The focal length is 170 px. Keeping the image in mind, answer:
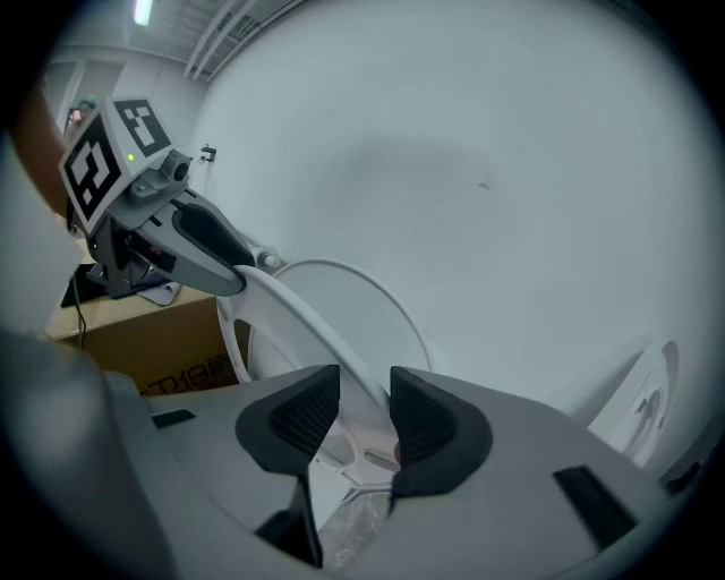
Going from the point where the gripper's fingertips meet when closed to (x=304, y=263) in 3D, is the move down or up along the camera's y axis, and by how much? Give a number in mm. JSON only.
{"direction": "up", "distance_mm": 87}

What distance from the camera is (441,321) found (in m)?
0.376

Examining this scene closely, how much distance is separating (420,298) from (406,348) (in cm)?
21.7

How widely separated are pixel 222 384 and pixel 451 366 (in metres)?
0.657

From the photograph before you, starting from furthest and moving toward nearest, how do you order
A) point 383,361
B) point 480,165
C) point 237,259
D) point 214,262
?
point 480,165, point 383,361, point 237,259, point 214,262

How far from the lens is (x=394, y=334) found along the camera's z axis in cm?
19.9

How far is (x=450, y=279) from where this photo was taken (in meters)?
0.355

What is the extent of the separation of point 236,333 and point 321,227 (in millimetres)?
389

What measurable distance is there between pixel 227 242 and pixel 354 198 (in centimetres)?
35.1

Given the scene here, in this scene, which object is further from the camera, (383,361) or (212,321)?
(212,321)

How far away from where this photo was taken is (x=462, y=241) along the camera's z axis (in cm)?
33.2

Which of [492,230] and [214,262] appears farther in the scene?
[492,230]

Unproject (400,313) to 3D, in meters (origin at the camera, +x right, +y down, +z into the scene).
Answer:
(0.042, 0.032, 0.194)

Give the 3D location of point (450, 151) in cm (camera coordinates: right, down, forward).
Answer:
(19.4, -30.4, 30.5)

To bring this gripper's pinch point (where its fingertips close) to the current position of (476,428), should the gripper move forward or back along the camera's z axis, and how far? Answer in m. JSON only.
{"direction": "back", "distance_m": 0.064}

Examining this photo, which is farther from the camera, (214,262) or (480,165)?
(480,165)

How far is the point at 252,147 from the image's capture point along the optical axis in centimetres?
62.2

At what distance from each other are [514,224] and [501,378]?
36.6cm

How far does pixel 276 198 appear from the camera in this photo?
56.2 centimetres

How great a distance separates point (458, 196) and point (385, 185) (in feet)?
0.566

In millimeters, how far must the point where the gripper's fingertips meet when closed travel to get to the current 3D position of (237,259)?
166

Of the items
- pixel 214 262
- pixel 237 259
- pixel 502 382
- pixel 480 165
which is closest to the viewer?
pixel 214 262

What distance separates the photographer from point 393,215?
0.389 metres

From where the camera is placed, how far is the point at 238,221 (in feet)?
2.346

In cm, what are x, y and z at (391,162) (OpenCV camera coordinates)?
(6.7, -30.4, 36.8)

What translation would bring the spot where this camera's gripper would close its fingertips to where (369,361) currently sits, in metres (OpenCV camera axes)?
(0.014, 0.048, 0.108)

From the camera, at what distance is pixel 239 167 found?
0.685 m
